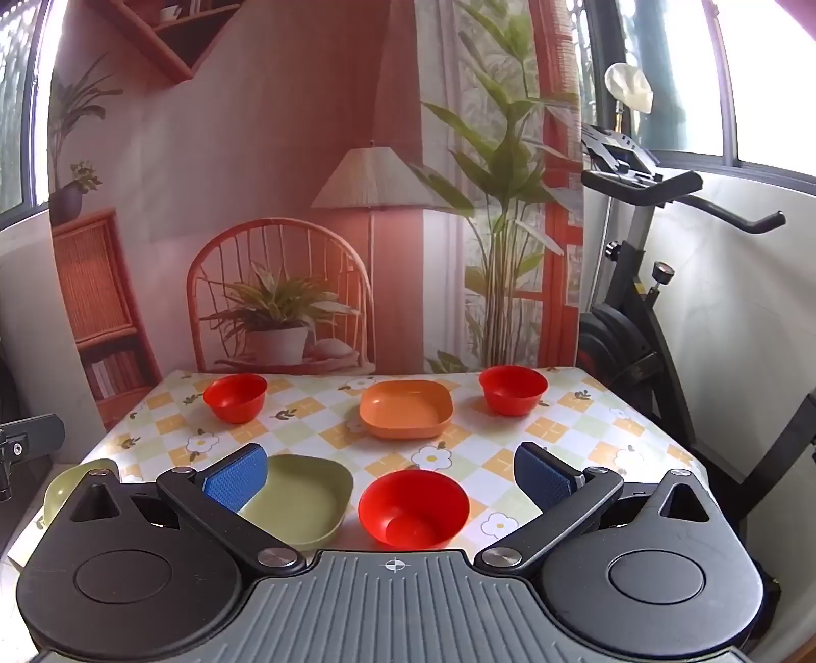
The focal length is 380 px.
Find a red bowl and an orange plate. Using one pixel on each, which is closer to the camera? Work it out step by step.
Red bowl: pixel (511, 399), depth ~ 57.2 cm
Orange plate: pixel (395, 408), depth ~ 64.5 cm
Depths: 57.2 < 64.5
Closer to the camera: red bowl
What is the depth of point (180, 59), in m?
0.51
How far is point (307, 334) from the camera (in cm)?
85.2
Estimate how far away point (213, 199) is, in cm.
66.7
